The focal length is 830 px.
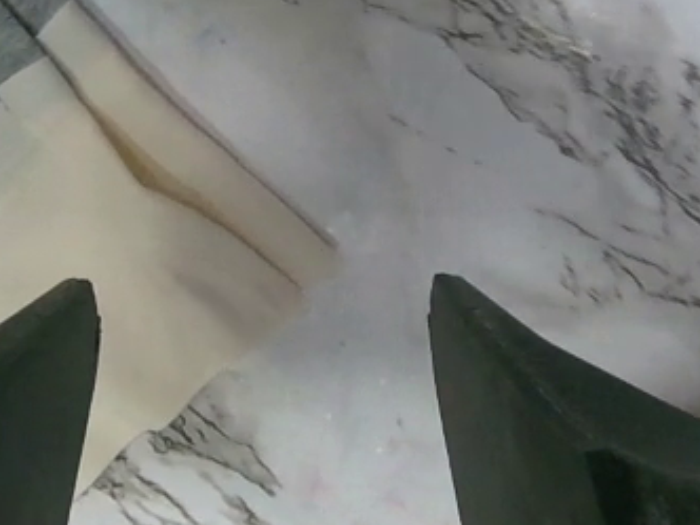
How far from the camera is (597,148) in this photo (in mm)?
163

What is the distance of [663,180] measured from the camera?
166 millimetres

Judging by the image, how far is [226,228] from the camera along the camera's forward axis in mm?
173

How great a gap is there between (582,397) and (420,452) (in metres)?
0.113

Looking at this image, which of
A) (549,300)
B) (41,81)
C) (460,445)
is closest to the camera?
(460,445)

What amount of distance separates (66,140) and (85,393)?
0.177 feet

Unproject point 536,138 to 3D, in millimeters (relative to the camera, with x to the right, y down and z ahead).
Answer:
(36, -24, 162)

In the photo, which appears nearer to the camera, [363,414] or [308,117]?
[308,117]

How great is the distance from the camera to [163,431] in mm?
199

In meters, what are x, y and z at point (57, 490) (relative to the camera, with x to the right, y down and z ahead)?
(-0.044, 0.034, 0.123)

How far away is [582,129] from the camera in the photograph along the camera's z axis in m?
0.161

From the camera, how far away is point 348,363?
18.8 cm

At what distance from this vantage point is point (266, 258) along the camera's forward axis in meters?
0.176

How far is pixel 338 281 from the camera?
7.02 inches

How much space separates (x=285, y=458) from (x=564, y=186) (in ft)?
0.300

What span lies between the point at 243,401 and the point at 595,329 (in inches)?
3.15

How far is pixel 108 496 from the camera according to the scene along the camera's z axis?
8.22 inches

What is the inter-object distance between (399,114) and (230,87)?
3.3cm

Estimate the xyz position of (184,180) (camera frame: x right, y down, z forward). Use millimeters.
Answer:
(-34, -17, 167)

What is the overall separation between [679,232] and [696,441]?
0.337 feet

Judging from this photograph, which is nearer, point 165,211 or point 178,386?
point 165,211

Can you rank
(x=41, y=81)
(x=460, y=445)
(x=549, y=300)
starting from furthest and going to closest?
(x=549, y=300) > (x=41, y=81) > (x=460, y=445)
